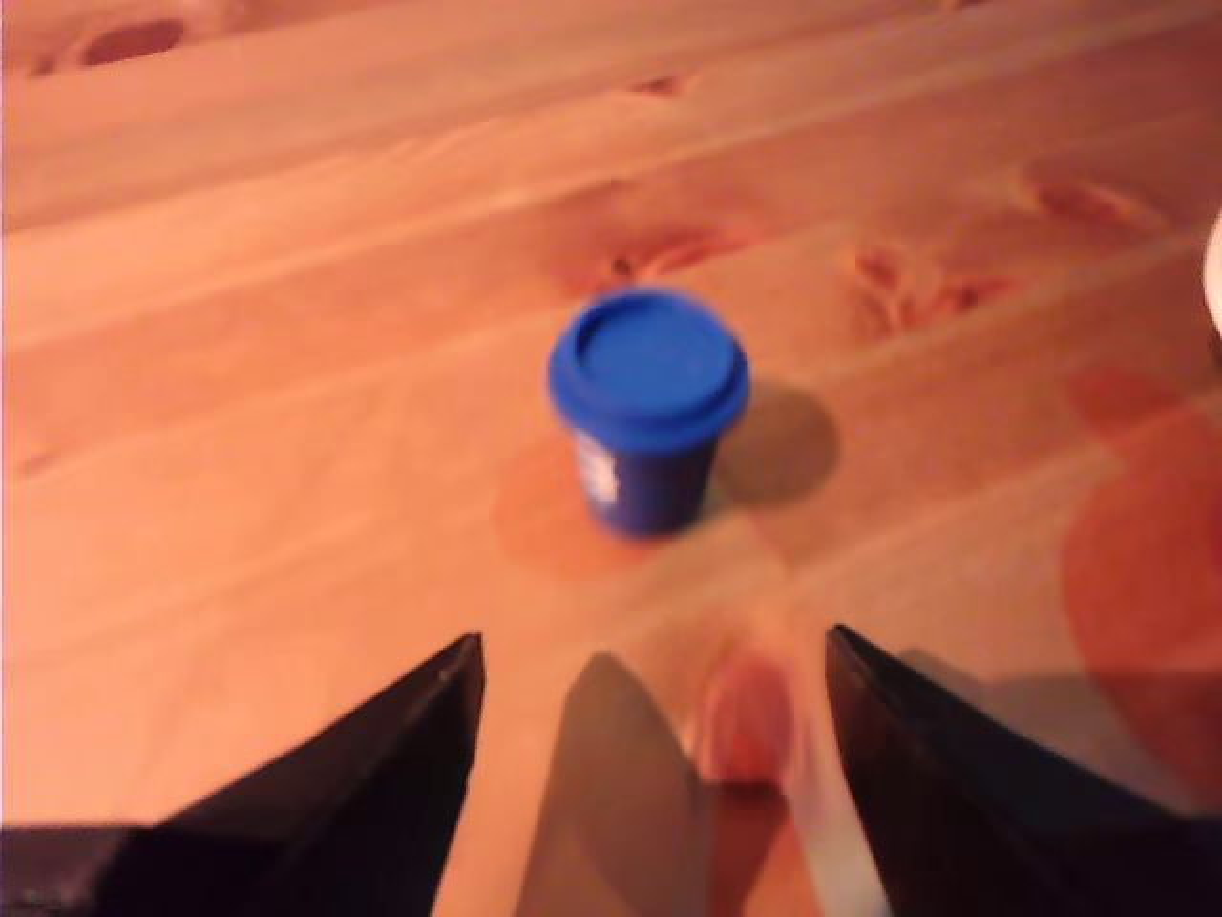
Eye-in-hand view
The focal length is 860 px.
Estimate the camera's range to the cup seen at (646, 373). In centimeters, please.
15.0 cm
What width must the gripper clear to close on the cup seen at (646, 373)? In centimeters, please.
3.2 cm
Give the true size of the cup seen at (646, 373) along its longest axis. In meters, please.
0.049 m
